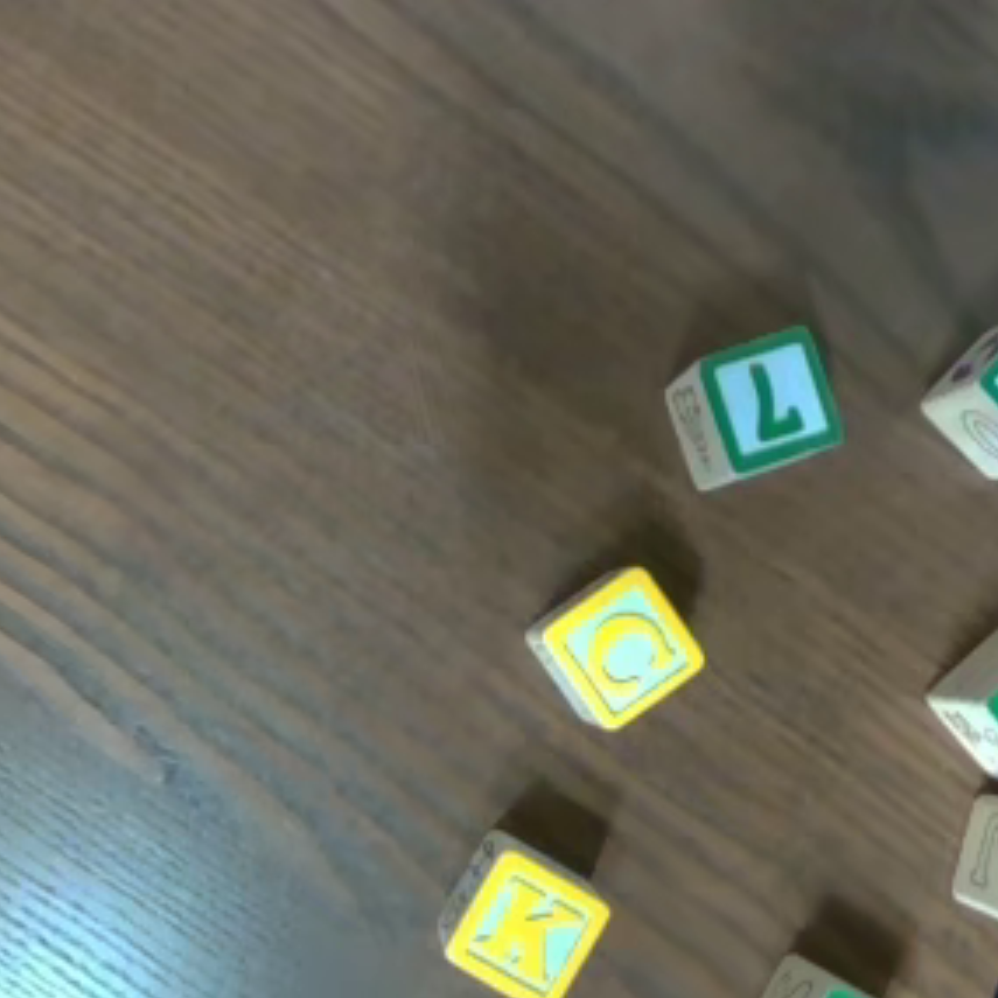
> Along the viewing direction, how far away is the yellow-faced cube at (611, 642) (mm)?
273 millimetres
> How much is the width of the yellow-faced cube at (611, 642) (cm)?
3.3 centimetres
